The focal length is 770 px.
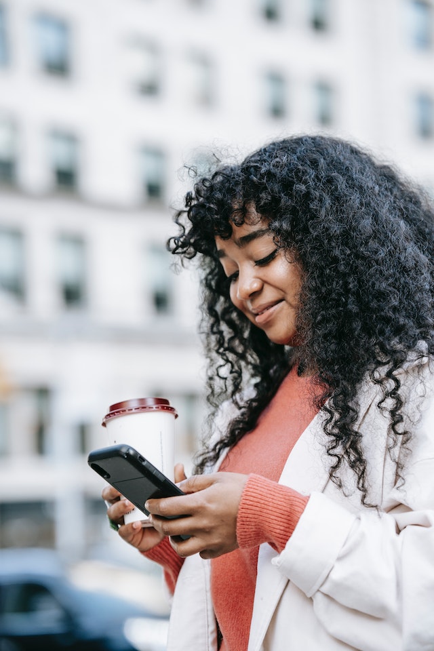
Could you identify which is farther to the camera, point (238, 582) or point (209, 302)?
point (209, 302)

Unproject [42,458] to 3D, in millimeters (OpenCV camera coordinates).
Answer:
(-4287, 3271, 18844)

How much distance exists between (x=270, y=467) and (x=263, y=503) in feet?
1.10

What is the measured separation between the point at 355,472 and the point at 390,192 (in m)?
0.79

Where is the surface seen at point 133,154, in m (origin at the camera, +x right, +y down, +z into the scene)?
(-2.25, -4.61, 20.77)

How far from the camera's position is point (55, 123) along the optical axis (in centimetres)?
1975

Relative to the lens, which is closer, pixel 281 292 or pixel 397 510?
pixel 397 510

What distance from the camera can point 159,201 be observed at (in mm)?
21000

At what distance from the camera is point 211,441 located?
231 centimetres

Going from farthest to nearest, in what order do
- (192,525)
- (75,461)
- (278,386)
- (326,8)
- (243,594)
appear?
(326,8) → (75,461) → (278,386) → (243,594) → (192,525)

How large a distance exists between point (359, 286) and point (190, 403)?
62.1ft

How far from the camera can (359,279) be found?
1847mm

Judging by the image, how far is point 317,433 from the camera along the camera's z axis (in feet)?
5.73

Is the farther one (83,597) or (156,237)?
(156,237)

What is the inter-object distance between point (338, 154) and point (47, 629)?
4.95 metres

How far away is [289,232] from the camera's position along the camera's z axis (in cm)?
190

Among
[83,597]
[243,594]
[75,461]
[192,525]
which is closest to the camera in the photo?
[192,525]

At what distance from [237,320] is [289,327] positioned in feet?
1.78

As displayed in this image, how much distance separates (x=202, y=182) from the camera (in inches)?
82.1

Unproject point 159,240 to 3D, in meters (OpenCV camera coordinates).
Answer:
(-1.58, -2.32, 20.92)

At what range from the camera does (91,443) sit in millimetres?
19062

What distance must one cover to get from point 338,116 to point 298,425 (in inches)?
886

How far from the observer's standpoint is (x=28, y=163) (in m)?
19.5
